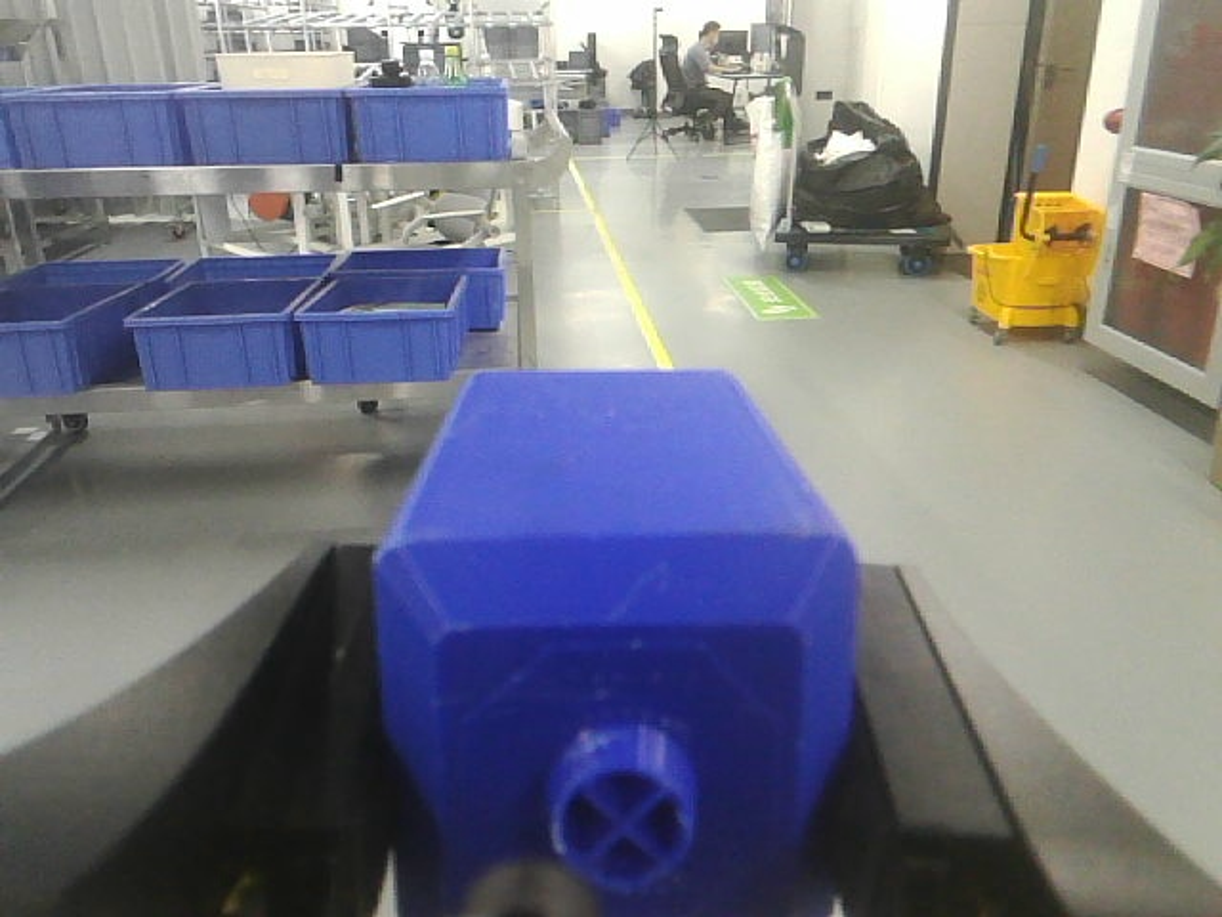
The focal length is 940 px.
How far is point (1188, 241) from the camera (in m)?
2.804
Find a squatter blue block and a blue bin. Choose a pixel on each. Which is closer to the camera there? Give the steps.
Squatter blue block: at (617, 581), depth ≈ 7.9 cm
Blue bin: at (210, 335), depth ≈ 207.7 cm
Depths: 7.9 < 207.7
Closer to the camera: squatter blue block
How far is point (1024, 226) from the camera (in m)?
3.396
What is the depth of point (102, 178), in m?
2.076
